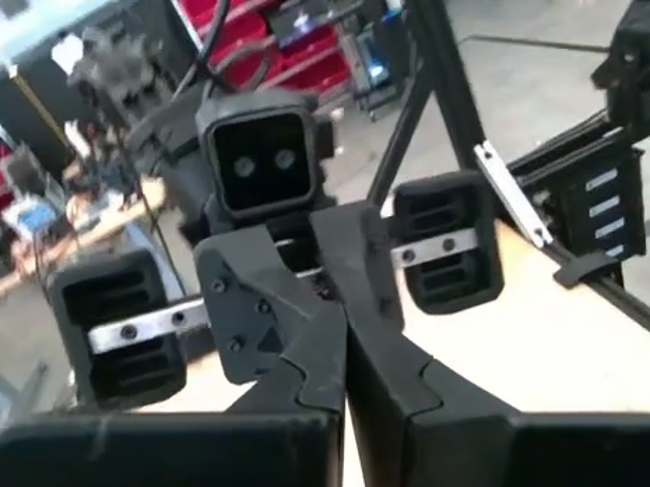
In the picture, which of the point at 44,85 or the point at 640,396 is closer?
the point at 640,396

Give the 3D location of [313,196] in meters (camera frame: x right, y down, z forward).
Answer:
(-0.006, -0.022, 0.215)

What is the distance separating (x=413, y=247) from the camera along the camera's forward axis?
205 mm

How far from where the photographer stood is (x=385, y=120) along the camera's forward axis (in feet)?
12.55

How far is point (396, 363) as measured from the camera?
0.07 meters

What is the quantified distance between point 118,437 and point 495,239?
0.20 metres

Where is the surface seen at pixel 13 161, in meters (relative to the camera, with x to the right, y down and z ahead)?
(-2.601, -0.687, 3.629)

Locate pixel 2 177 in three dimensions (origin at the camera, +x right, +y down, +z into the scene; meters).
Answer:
(-3.015, -0.612, 4.052)

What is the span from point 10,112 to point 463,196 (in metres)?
5.01

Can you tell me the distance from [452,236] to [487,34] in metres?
4.80

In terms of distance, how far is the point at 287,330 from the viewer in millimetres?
147

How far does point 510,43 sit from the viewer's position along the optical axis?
400.3cm

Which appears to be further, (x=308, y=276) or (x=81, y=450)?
(x=308, y=276)

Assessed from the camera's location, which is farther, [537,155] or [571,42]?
[571,42]

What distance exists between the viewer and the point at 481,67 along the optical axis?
151.56 inches

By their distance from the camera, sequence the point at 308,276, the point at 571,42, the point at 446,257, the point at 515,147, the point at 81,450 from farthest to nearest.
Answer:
1. the point at 571,42
2. the point at 515,147
3. the point at 446,257
4. the point at 308,276
5. the point at 81,450

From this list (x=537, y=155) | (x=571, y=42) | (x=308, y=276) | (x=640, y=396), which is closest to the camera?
(x=308, y=276)

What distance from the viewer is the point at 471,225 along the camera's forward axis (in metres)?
0.21

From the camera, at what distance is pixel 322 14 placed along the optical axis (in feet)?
13.13

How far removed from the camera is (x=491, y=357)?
465mm

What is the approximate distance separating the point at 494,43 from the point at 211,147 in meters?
4.67

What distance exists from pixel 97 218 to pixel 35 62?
2942mm

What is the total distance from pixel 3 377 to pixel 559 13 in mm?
5010
